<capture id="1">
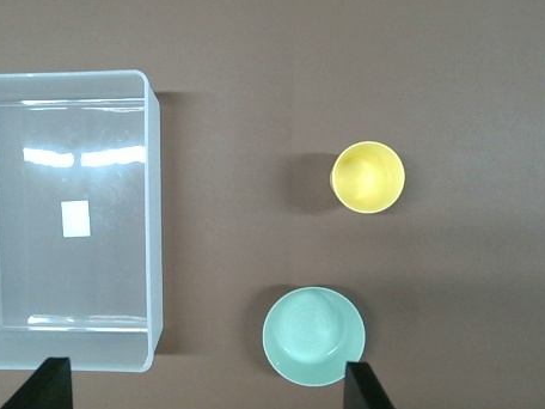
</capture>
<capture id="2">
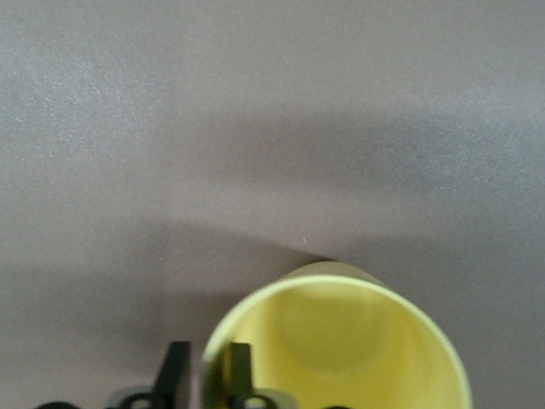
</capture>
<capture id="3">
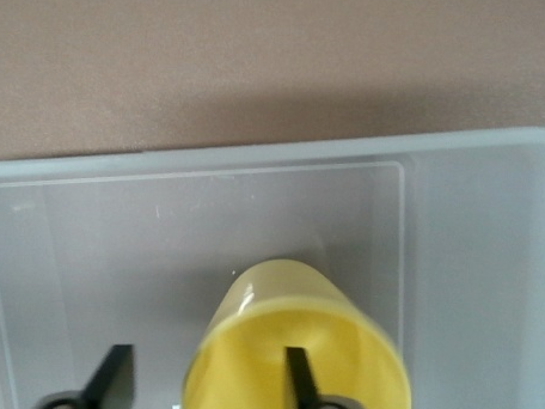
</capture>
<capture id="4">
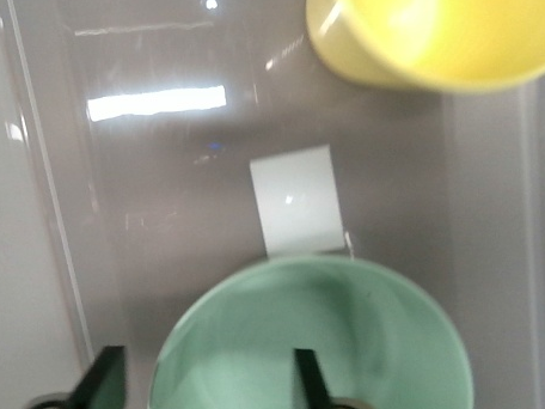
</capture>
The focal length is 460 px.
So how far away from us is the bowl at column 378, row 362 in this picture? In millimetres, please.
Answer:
around 215 mm
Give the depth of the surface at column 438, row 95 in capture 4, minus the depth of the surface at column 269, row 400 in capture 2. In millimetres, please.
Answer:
86 mm
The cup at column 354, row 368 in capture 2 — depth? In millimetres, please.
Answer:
around 209 mm
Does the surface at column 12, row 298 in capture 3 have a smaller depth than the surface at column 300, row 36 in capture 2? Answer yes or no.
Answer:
no
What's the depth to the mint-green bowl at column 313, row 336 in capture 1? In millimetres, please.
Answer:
around 590 mm
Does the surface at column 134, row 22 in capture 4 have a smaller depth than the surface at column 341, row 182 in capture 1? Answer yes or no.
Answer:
yes
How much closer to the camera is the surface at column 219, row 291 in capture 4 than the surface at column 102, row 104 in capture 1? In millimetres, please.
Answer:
380 mm
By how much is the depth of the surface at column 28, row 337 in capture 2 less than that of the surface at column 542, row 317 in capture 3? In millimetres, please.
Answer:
38 mm
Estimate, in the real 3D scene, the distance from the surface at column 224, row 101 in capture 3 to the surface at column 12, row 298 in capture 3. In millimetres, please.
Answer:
around 150 mm
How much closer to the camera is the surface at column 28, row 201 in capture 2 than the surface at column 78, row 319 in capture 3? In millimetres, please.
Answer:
37 mm
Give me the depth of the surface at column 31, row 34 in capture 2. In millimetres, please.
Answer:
around 187 mm
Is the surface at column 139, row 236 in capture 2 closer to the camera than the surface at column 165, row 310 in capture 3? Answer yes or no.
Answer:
yes
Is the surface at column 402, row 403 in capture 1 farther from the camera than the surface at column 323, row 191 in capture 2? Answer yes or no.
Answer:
yes
